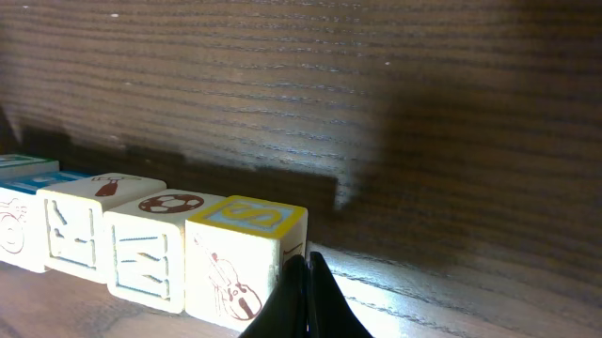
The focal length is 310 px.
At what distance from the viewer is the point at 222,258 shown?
82 mm

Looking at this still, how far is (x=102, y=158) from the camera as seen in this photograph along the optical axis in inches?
5.18

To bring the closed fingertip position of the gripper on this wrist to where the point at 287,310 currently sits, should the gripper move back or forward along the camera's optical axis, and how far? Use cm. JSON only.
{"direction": "back", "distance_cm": 3.2}

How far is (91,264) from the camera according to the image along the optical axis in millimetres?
101

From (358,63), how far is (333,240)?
0.194ft

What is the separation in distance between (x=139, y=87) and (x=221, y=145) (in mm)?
42

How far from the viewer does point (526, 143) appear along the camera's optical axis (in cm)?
8.4

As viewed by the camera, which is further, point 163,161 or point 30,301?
point 30,301

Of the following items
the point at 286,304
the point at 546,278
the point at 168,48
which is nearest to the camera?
the point at 286,304

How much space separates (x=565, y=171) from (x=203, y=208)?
0.106 metres

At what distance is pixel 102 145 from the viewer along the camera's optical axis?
0.130 m

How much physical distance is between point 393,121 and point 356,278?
0.054 metres

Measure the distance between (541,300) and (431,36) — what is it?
84 mm

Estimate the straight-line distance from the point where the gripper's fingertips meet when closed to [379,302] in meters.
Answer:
0.032

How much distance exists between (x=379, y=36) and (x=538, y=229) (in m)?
0.072

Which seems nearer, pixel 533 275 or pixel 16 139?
pixel 533 275

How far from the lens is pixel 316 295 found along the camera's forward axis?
0.069m

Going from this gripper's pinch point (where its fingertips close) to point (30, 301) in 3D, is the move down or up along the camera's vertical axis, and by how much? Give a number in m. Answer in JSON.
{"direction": "down", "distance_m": 0.039}

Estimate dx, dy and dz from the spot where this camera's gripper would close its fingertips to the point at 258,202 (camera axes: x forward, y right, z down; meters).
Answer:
(0.011, -0.014, -0.023)

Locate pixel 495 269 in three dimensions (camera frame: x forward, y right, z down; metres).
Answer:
(0.091, 0.059, 0.031)

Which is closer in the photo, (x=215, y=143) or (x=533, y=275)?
(x=533, y=275)

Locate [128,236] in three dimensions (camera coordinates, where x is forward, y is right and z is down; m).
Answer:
(0.093, -0.052, 0.021)

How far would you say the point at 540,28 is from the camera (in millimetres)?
79

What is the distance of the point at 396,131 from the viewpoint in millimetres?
94

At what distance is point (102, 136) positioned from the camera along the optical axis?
13.0cm

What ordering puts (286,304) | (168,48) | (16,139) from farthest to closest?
(16,139), (168,48), (286,304)

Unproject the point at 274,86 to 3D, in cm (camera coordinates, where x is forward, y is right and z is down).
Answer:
(10.4, -0.8, -2.7)
